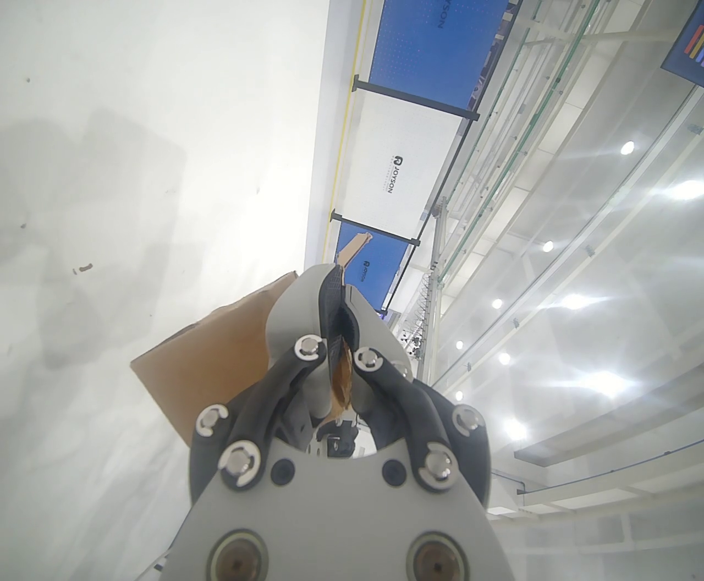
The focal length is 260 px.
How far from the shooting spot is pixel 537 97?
3.843 m

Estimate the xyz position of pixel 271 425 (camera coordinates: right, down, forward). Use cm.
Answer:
(-1.9, 3.7, 7.2)

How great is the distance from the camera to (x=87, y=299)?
0.534 feet

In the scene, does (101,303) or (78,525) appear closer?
(101,303)

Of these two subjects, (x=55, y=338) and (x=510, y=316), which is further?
(x=510, y=316)

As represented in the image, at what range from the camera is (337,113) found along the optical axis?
2.405 meters

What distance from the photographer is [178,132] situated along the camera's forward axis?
0.187 meters

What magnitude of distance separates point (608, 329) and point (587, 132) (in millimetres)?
3026

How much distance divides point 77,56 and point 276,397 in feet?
0.606

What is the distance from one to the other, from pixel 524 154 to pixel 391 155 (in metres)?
3.040

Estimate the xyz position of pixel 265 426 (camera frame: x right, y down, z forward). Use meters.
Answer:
(-0.021, 0.037, 0.070)

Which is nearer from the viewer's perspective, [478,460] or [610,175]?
[478,460]

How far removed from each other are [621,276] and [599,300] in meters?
0.451

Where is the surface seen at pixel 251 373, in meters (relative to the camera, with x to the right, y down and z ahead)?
(-0.048, 0.044, 0.138)

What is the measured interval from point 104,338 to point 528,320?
18.219ft

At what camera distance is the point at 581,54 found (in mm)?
3242

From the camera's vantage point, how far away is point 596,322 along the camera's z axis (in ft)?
12.112

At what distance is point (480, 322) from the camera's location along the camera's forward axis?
18.011ft

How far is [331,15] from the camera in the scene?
1641 millimetres

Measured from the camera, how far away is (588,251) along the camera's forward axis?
3.564m

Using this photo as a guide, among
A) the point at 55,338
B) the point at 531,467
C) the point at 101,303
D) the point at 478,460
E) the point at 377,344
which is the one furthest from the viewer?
the point at 531,467

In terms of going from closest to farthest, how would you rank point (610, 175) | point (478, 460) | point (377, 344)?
1. point (478, 460)
2. point (377, 344)
3. point (610, 175)

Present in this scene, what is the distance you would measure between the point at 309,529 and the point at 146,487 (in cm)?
38.6
